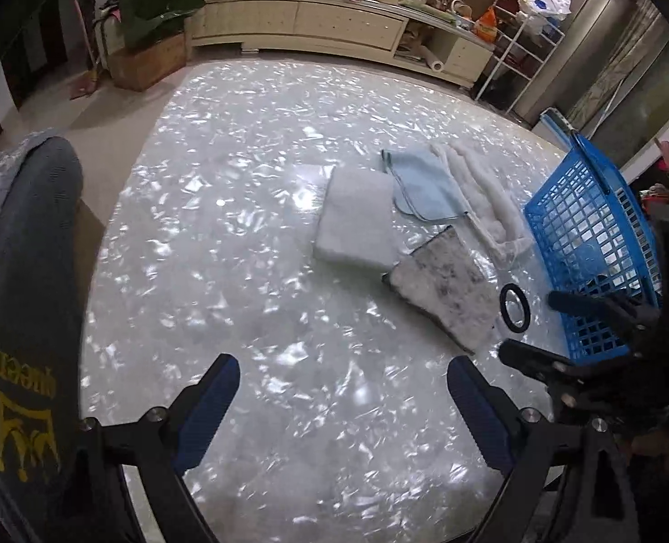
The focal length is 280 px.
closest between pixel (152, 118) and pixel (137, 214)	pixel (137, 214)
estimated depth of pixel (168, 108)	24.8 cm
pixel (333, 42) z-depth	108.6 cm
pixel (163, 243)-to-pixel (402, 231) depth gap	4.8 cm
